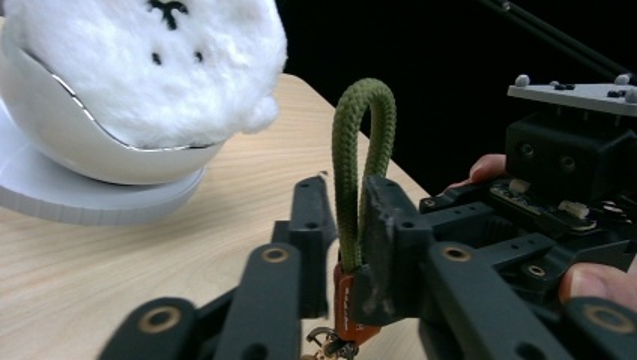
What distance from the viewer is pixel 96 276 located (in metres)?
0.188

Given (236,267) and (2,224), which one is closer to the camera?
(2,224)

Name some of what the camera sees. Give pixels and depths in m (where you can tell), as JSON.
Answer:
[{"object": "cord", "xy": [361, 128]}, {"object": "white bowl-shaped holder", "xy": [96, 158], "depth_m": 0.183}]

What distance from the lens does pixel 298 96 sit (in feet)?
1.970

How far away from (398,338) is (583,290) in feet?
0.630

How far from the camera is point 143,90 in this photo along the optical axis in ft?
0.607

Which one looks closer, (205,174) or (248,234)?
(248,234)

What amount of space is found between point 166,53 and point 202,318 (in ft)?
0.587

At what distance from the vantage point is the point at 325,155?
1.539 ft

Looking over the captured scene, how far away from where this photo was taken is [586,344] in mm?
52

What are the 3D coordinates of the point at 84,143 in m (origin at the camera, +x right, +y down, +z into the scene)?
(-0.126, -0.020, 0.175)

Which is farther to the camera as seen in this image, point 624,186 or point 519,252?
point 624,186

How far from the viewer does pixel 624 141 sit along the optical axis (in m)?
0.141

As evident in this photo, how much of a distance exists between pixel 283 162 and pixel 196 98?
0.195 metres

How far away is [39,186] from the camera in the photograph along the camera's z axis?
0.195 meters

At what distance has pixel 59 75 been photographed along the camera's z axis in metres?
0.161

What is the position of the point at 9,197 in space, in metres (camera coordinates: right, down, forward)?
(-0.178, 0.010, 0.186)

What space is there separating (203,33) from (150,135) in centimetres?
7.3
